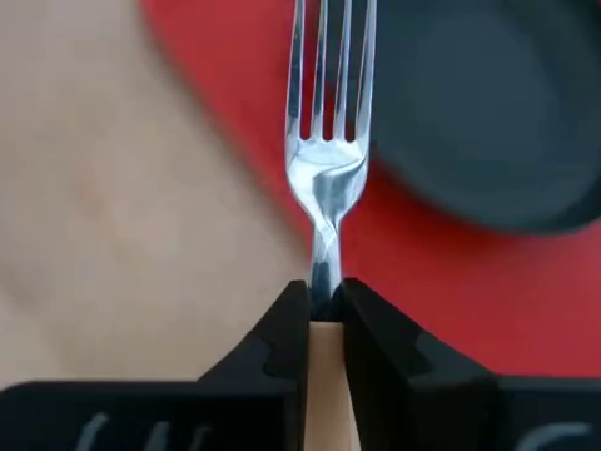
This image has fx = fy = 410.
farther from camera: the spot at pixel x=51, y=256 than the fork at x=327, y=168?
(A) No
(B) Yes

(B) Yes

What is the true 3D distance from the fork at x=327, y=168 to the spot at pixel x=596, y=197?
(A) 11cm
(B) 5cm
(C) 53cm
(D) 24cm

(D) 24cm

Compared with the spot at pixel x=53, y=160, is the spot at pixel x=309, y=184 farther from the camera?
(A) Yes
(B) No

(B) No

depth of the spot at pixel x=182, y=221
(A) 22cm
(B) 13cm
(C) 7cm
(D) 4cm

(A) 22cm

Quick one: depth of the spot at pixel x=596, y=197?
(A) 15cm
(B) 27cm

(B) 27cm

What's the depth to the spot at pixel x=203, y=82?
(A) 55cm
(B) 24cm
(C) 83cm
(D) 36cm

(B) 24cm

In three-dimensional space, how far apart are the spot at pixel x=51, y=256 and the spot at pixel x=199, y=231?
(A) 61cm
(B) 31cm
(C) 15cm
(D) 8cm

(D) 8cm

From where this photo was taken, how far away is the spot at pixel x=199, y=231?
(A) 44cm
(B) 22cm

(B) 22cm

